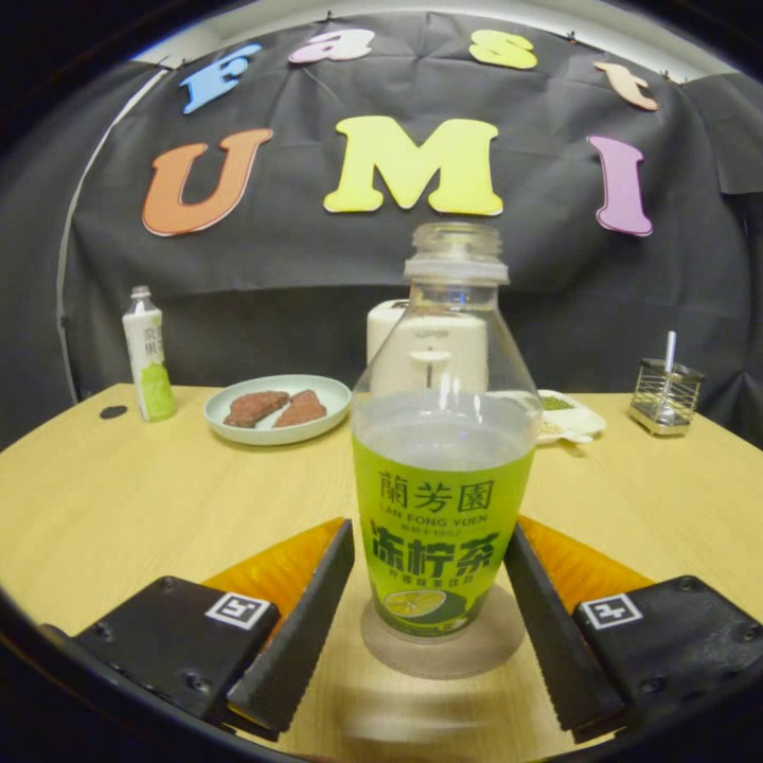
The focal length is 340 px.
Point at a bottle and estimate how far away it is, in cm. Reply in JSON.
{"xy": [445, 420], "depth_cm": 9.5}
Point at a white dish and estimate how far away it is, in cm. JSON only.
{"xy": [261, 436], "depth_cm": 33.2}
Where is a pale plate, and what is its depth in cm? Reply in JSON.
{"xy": [577, 420], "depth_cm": 41.1}
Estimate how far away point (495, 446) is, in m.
0.096
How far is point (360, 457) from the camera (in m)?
0.106
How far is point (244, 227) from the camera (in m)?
0.478
